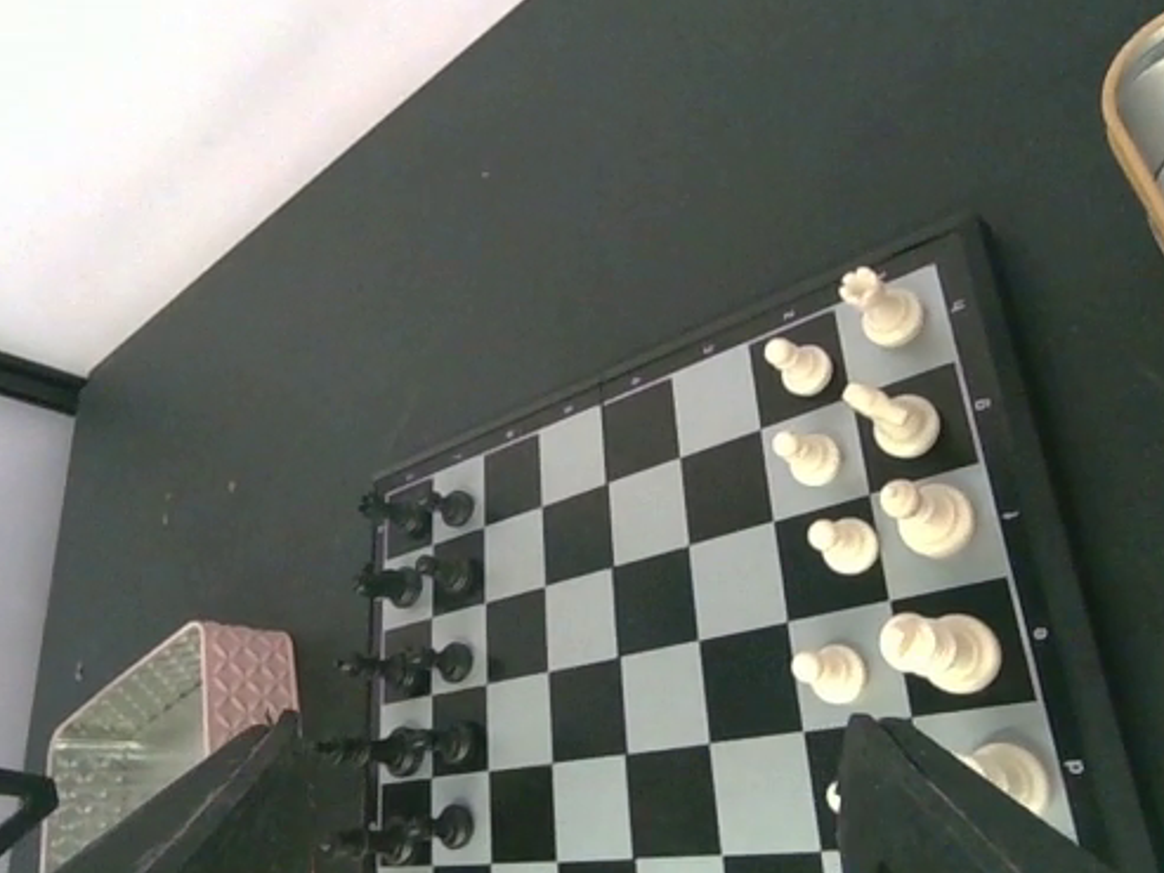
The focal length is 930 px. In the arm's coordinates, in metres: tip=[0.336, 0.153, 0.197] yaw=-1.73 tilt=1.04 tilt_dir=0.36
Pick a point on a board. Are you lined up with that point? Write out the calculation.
Board: at (648, 867)
Going straight down, the gripper lands at: (1051, 804)
Error right in the picture ≈ -0.119 m
Error up in the picture ≈ -0.015 m
Picture right, in the arm's axes = (cos(yaw), sin(yaw)) = (cos(-1.73), sin(-1.73)) = (-0.159, -0.987)
Picture up, in the arm's axes = (-sin(yaw), cos(yaw)) = (0.987, -0.159)
Move = error right × picture right + error up × picture up = -0.119 × (-0.159, -0.987) + (-0.015) × (0.987, -0.159) = (0.004, 0.120) m
Goal = tip + move = (0.336, 0.153) + (0.004, 0.120) = (0.340, 0.273) m
Length of the move = √(0.004² + 0.120²) = 0.120 m
Lined up (within 0.02 m)? 0.120 ≥ 0.02, so no
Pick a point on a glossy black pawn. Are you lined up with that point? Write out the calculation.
Glossy black pawn: at (412, 517)
Going straight down, the gripper lands at: (1051, 804)
Error right in the picture ≈ -0.233 m
Error up in the picture ≈ 0.122 m
Picture right, in the arm's axes = (cos(yaw), sin(yaw)) = (cos(-1.73), sin(-1.73)) = (-0.159, -0.987)
Picture up, in the arm's axes = (-sin(yaw), cos(yaw)) = (0.987, -0.159)
Move = error right × picture right + error up × picture up = -0.233 × (-0.159, -0.987) + 0.122 × (0.987, -0.159) = (0.157, 0.211) m
Goal = tip + move = (0.336, 0.153) + (0.157, 0.211) = (0.493, 0.364) m
Length of the move = √(0.157² + 0.211²) = 0.263 m
Lined up (within 0.02 m)? 0.263 ≥ 0.02, so no
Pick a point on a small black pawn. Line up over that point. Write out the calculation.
Small black pawn: at (397, 583)
Going straight down, the gripper lands at: (1051, 804)
Error right in the picture ≈ -0.232 m
Error up in the picture ≈ 0.091 m
Picture right, in the arm's axes = (cos(yaw), sin(yaw)) = (cos(-1.73), sin(-1.73)) = (-0.159, -0.987)
Picture up, in the arm's axes = (-sin(yaw), cos(yaw)) = (0.987, -0.159)
Move = error right × picture right + error up × picture up = -0.232 × (-0.159, -0.987) + 0.091 × (0.987, -0.159) = (0.127, 0.215) m
Goal = tip + move = (0.336, 0.153) + (0.127, 0.215) = (0.463, 0.368) m
Length of the move = √(0.127² + 0.215²) = 0.250 m
Lined up to begin with (within 0.02 m)? 0.250 ≥ 0.02, so no
